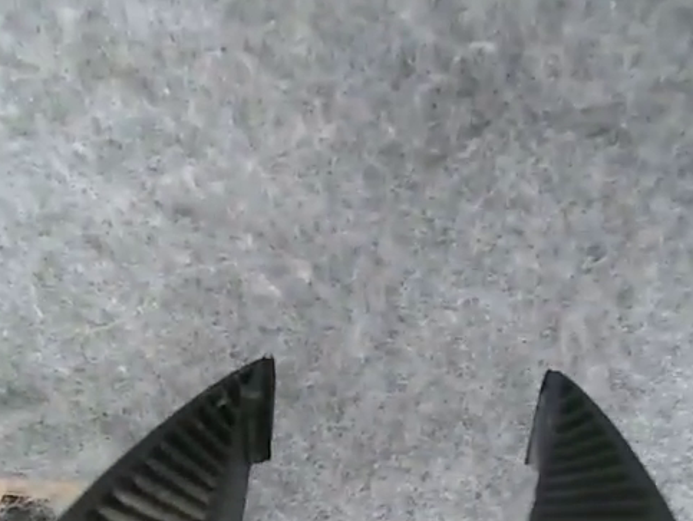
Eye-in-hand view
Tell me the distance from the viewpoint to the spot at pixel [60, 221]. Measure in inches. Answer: 6.5 inches
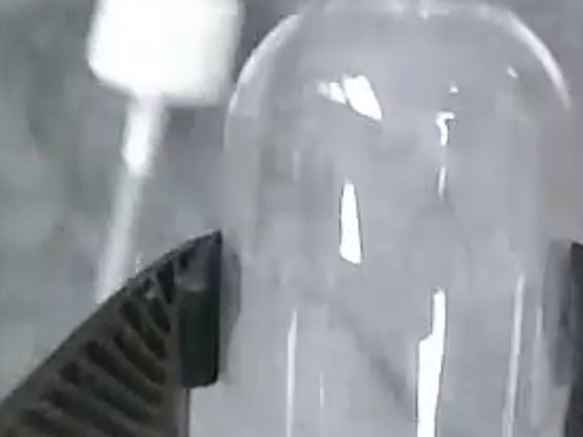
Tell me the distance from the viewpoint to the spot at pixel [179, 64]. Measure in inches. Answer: 6.2 inches
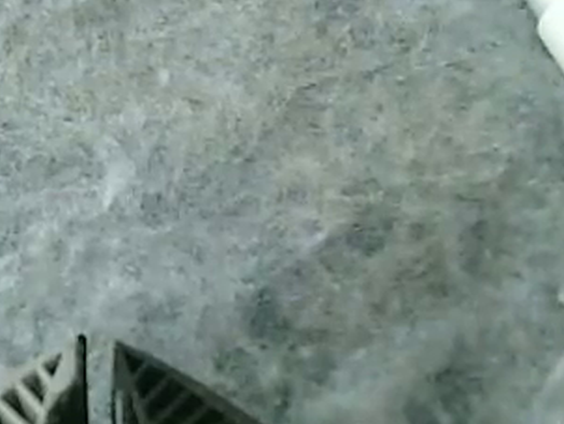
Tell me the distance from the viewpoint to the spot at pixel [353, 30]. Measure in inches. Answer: 6.8 inches
